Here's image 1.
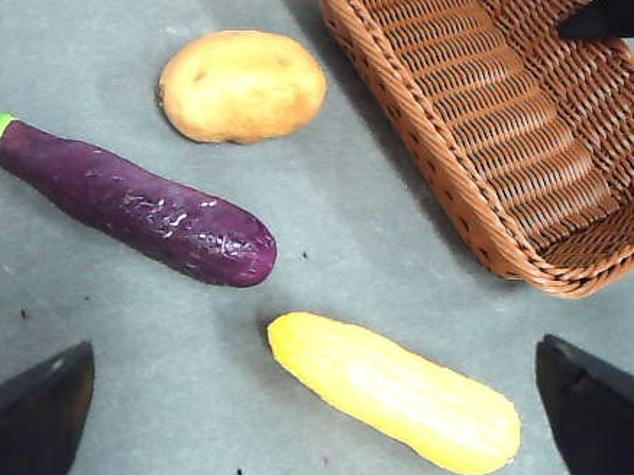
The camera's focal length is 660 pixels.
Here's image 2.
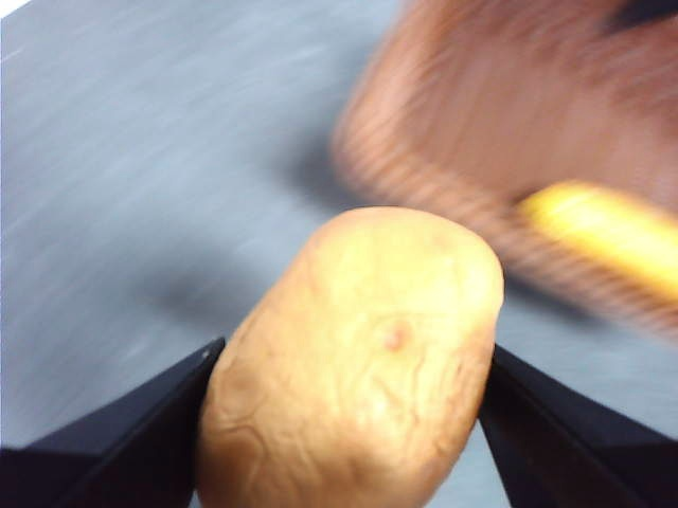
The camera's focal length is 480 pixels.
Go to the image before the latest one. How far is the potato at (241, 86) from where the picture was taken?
35.4 centimetres
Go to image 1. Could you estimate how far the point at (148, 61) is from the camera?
40.5 centimetres
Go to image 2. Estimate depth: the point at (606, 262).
30.1 centimetres
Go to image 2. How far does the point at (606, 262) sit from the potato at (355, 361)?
26.7 centimetres
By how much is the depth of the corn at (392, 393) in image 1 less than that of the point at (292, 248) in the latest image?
9.7 centimetres
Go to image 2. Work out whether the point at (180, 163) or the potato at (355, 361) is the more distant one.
the point at (180, 163)
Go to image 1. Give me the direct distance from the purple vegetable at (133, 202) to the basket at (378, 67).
16.3 centimetres
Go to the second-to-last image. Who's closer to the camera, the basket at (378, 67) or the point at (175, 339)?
the point at (175, 339)
